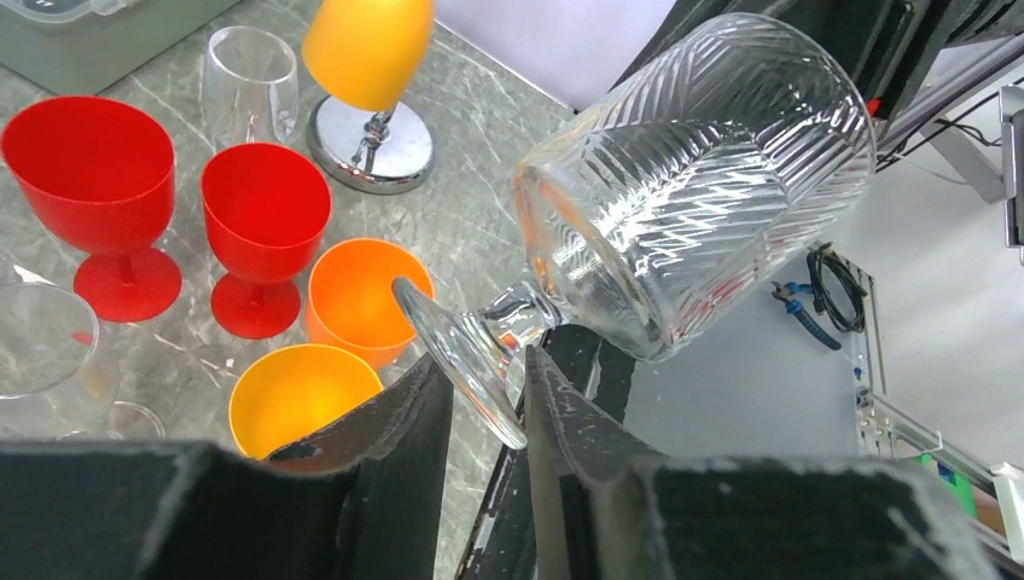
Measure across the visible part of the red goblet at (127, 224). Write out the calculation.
Real span ≈ 18.1 cm
Opposite edges: (59, 97), (170, 304)
Span in the image = √((170 - 59)² + (304 - 97)²) = 235 px
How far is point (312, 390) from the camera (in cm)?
35.0
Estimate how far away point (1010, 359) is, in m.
1.173
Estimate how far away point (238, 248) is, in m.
0.334
